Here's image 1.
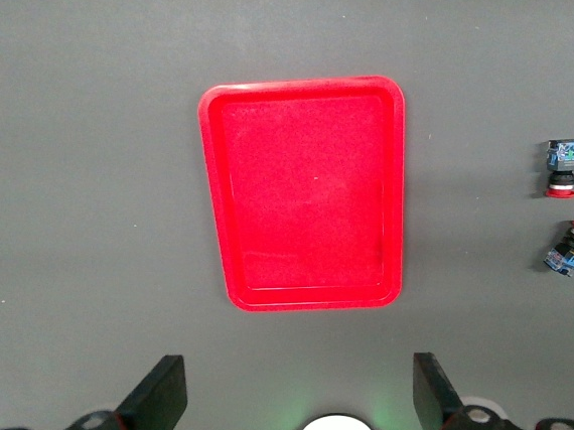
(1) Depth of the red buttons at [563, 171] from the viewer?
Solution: about 53.3 cm
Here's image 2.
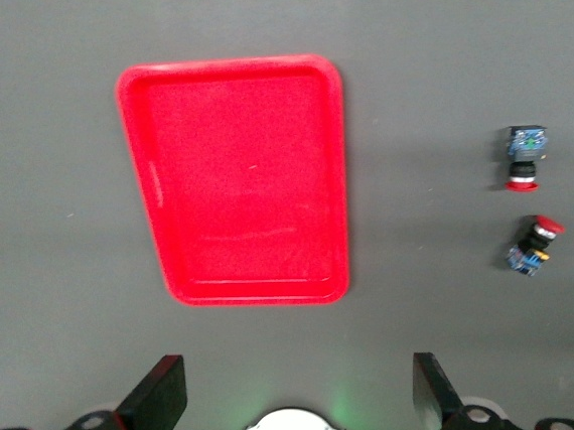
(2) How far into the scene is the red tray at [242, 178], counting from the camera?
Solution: about 52.1 cm
